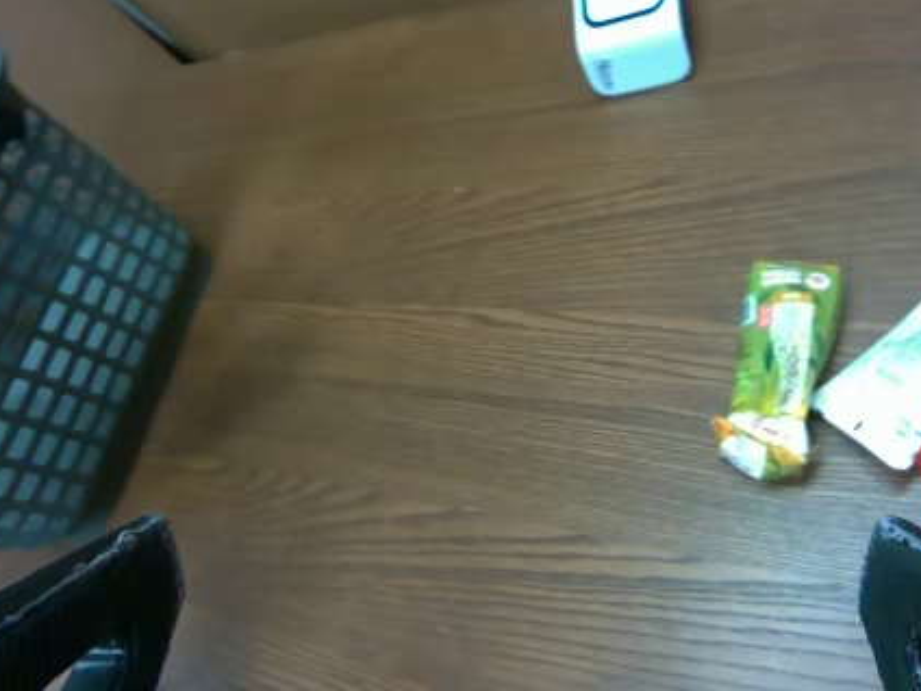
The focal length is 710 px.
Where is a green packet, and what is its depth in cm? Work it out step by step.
Location: (791, 320)
Endpoints: (753, 475), (802, 263)
Apparent span = sqrt((802 - 753)^2 + (475 - 263)^2) = 218 px
Real span ≈ 13.6 cm
Distance = focal length * real span / apparent span = 710 * 13.6 / 218 = 44.3 cm
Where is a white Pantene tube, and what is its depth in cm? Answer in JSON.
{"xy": [882, 398], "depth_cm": 40.1}
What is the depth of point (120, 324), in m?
0.685
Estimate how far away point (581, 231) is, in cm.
58.7
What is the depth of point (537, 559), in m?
0.485
